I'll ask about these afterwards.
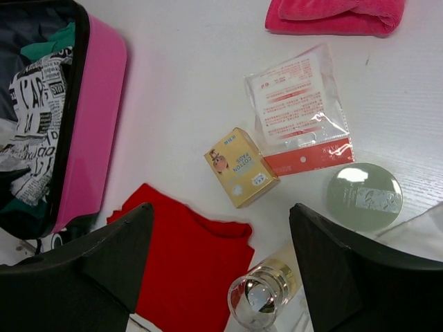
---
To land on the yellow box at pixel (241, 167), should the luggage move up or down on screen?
down
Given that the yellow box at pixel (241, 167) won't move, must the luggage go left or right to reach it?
right
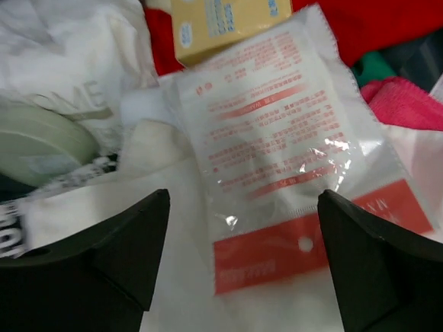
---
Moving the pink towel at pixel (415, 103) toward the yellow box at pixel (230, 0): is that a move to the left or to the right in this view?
left
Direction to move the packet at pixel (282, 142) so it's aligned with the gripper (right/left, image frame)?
left
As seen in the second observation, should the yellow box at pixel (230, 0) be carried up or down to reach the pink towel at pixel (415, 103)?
down
